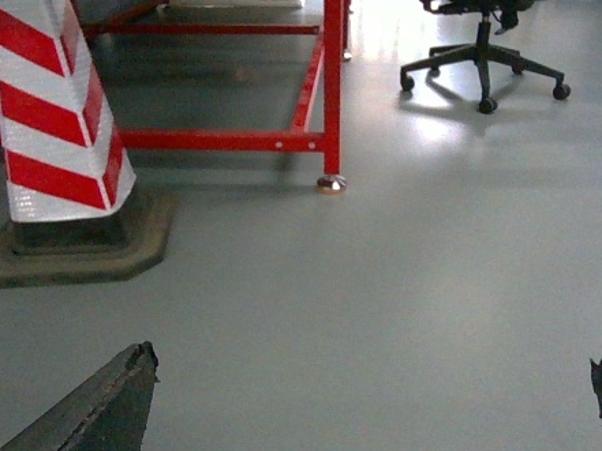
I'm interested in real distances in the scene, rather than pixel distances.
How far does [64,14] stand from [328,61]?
1.803 ft

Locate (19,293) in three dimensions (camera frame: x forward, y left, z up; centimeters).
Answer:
(108.2, 54.6, -13.4)

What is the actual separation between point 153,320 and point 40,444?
96.4cm

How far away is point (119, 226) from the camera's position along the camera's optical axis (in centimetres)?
114.3

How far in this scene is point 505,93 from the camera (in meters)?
2.14

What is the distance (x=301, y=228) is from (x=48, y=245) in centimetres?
53.3

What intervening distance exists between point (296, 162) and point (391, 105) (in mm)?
606

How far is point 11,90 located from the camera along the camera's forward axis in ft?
3.34

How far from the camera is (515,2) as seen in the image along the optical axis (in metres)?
1.84

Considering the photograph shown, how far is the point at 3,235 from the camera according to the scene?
47.46 inches

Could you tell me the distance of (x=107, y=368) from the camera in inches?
3.68

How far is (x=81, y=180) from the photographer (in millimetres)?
1086

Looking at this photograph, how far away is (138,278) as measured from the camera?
43.74 inches

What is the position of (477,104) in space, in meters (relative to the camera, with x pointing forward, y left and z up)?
(2.021, -0.655, 0.451)

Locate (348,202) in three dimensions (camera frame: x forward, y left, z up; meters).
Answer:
(1.373, -0.120, 0.057)

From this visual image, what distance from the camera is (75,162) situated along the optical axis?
1072 mm

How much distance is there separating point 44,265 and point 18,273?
0.05 m
